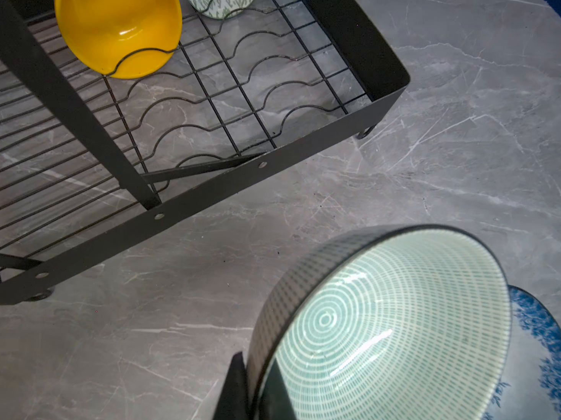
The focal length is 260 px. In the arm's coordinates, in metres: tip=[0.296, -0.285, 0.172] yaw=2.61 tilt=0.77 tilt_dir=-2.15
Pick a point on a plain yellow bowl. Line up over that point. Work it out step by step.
Plain yellow bowl: at (106, 26)
Spot straight below the gripper: (243, 330)
Error right in the image ~ -0.147 m
Error up in the image ~ 0.286 m
Image right, in the arm's axes = (cos(yaw), sin(yaw)) = (cos(2.61), sin(2.61)) = (-0.862, 0.507)
Image up, in the arm's axes = (-sin(yaw), cos(yaw)) = (-0.507, -0.862)
Move = error right * image right + error up * image up = -0.147 * (-0.862, 0.507) + 0.286 * (-0.507, -0.862) = (-0.018, -0.321) m
Goal = tip + move = (0.296, -0.285) + (-0.018, -0.321) = (0.278, -0.606) m
Distance to move = sqrt((-0.018)**2 + (-0.321)**2) = 0.322 m
Lined up before moving (within 0.02 m)? 0.322 >= 0.02, so no
